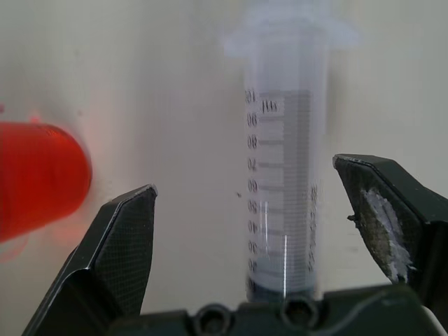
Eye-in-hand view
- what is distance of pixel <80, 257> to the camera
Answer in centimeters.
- About 6.3 cm
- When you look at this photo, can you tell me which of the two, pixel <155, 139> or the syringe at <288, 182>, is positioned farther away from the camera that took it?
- Pixel <155, 139>
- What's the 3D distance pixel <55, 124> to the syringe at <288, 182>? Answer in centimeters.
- About 15.3 cm
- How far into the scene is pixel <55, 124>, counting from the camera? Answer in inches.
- About 6.8 in
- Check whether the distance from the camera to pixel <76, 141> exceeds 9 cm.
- Yes
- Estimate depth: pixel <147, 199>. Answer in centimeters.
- About 9.5 cm
